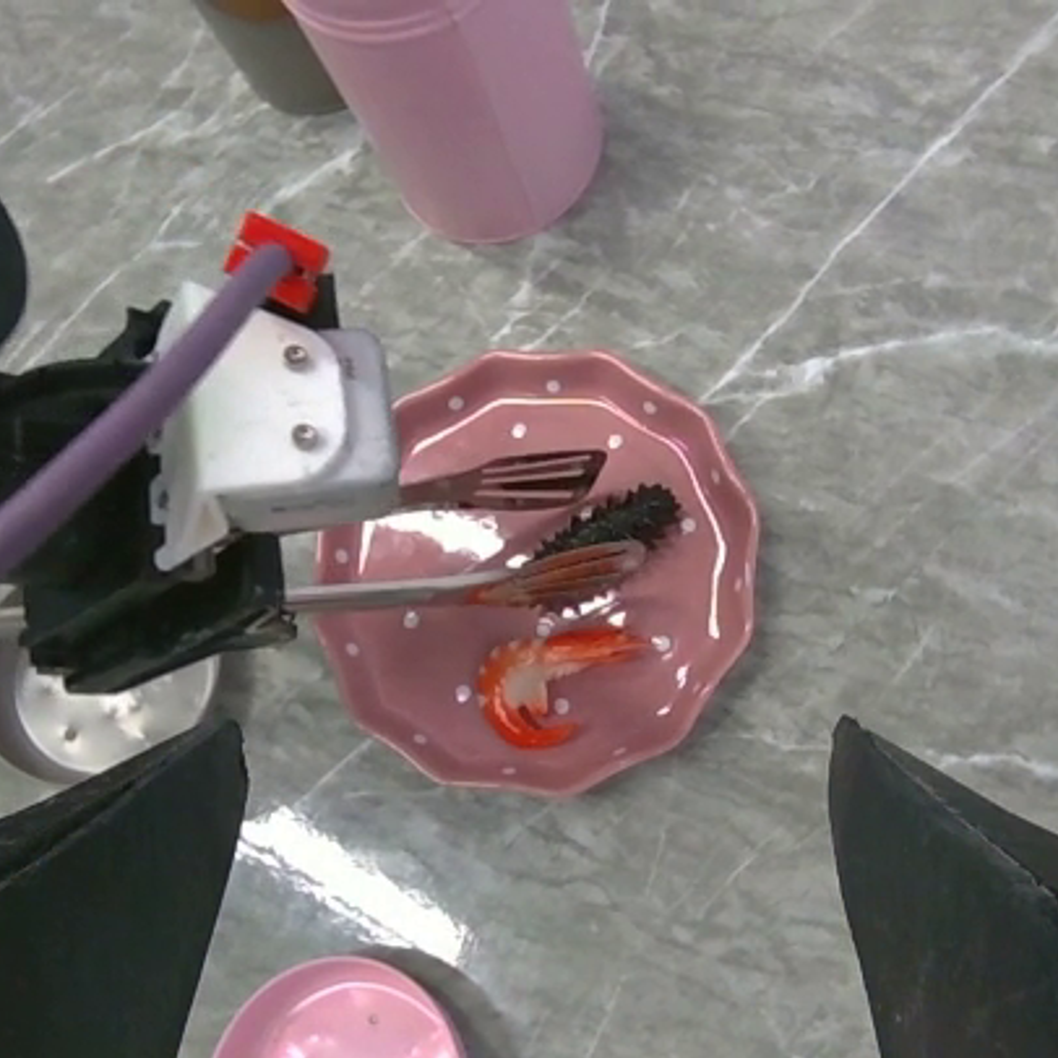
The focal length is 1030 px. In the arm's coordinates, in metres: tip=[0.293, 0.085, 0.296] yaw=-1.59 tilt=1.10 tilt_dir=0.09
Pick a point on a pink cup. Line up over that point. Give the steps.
Pink cup: pixel (470, 92)
Where the gripper would land: (705, 811)
Error right in the picture ≈ -0.075 m
Error up in the picture ≈ 0.273 m
Picture right, in the arm's axes = (cos(yaw), sin(yaw)) = (cos(-1.59), sin(-1.59)) = (-0.019, -1.000)
Picture up, in the arm's axes = (-sin(yaw), cos(yaw)) = (1.000, -0.019)
Move = error right × picture right + error up × picture up = -0.075 × (-0.019, -1.000) + 0.273 × (1.000, -0.019) = (0.274, 0.070) m
Goal = tip + move = (0.293, 0.085) + (0.274, 0.070) = (0.567, 0.155) m
Distance to move = √(0.274² + 0.070²) = 0.283 m
Already lined up (within 0.02 m)? 0.283 ≥ 0.02, so no
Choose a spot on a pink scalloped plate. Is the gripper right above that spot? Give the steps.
Pink scalloped plate: pixel (405, 665)
Where the gripper would land: (705, 811)
Error right in the picture ≈ -0.129 m
Error up in the picture ≈ 0.064 m
Picture right, in the arm's axes = (cos(yaw), sin(yaw)) = (cos(-1.59), sin(-1.59)) = (-0.019, -1.000)
Picture up, in the arm's axes = (-sin(yaw), cos(yaw)) = (1.000, -0.019)
Move = error right × picture right + error up × picture up = -0.129 × (-0.019, -1.000) + 0.064 × (1.000, -0.019) = (0.066, 0.128) m
Goal = tip + move = (0.293, 0.085) + (0.066, 0.128) = (0.359, 0.213) m
Distance to move = √(0.066² + 0.128²) = 0.144 m
Lined up (within 0.02 m)? 0.144 ≥ 0.02, so no
